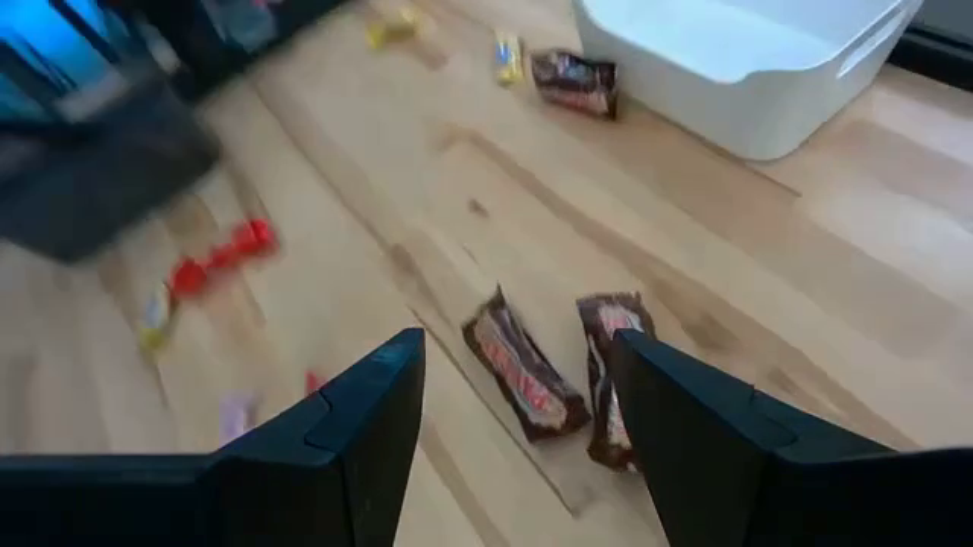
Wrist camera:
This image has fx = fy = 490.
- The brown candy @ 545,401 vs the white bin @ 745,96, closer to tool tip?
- The brown candy
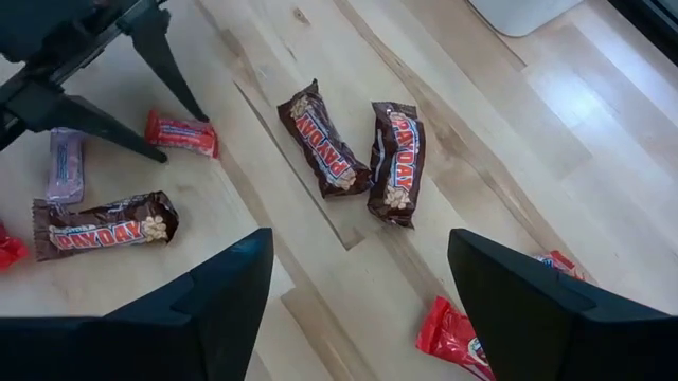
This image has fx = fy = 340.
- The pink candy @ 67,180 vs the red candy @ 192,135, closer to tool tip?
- The red candy
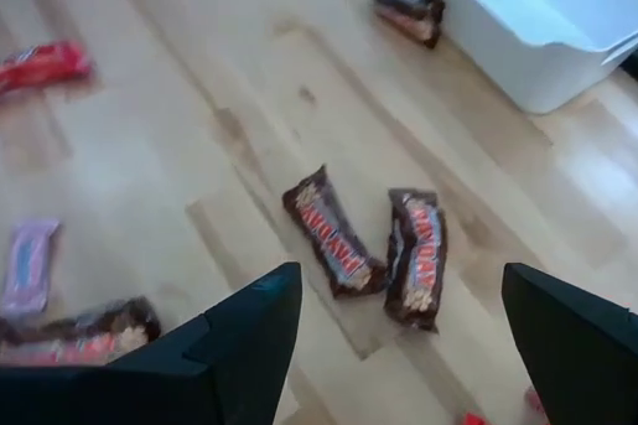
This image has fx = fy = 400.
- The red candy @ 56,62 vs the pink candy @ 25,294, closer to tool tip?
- The pink candy
